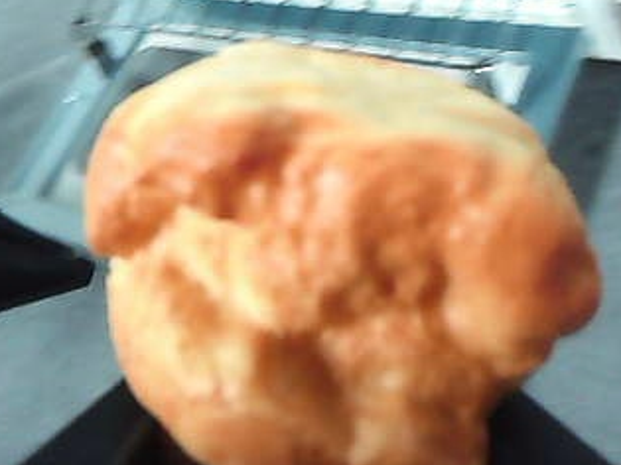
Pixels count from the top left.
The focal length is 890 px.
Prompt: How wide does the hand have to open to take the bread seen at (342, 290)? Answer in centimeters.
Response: 4.7 cm

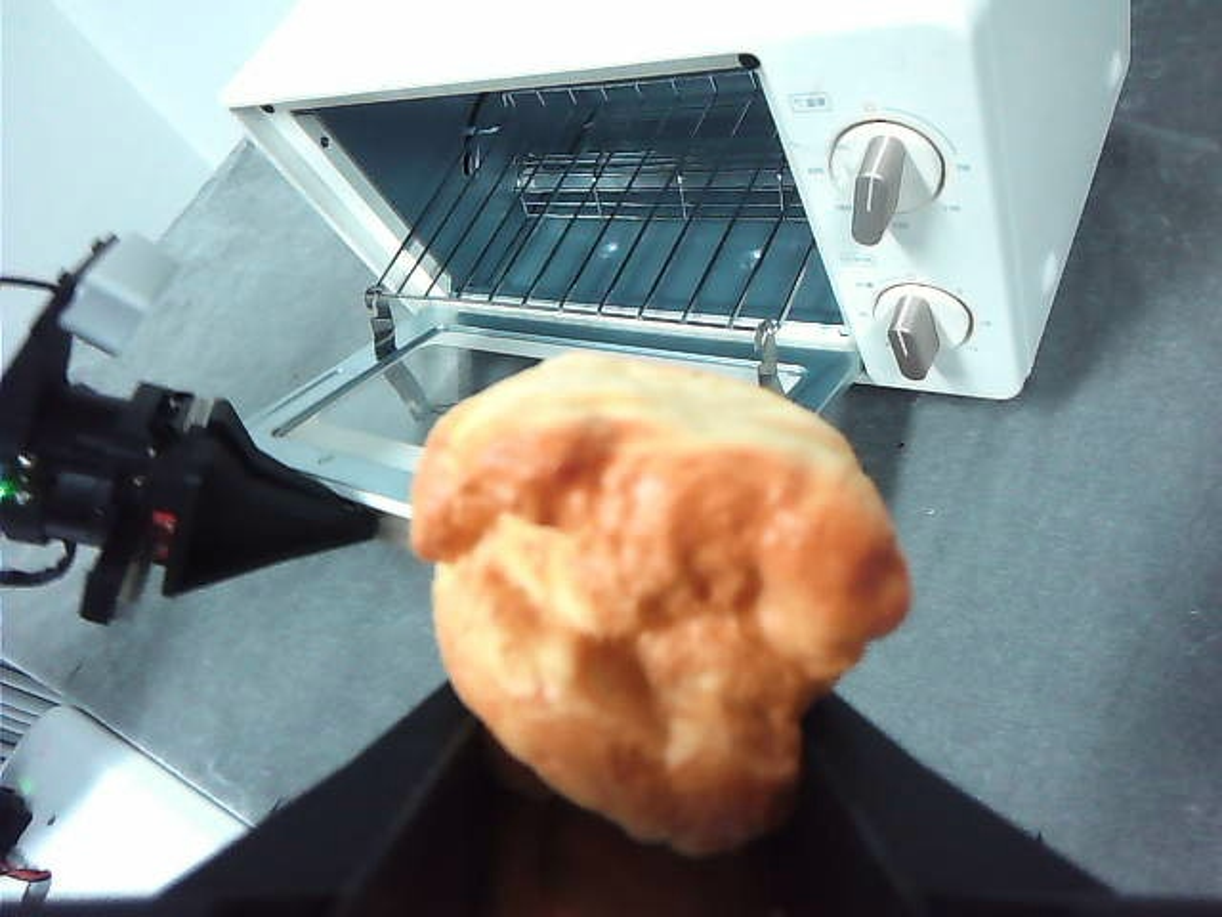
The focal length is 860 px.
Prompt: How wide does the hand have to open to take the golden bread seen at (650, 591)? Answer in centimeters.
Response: 4.6 cm

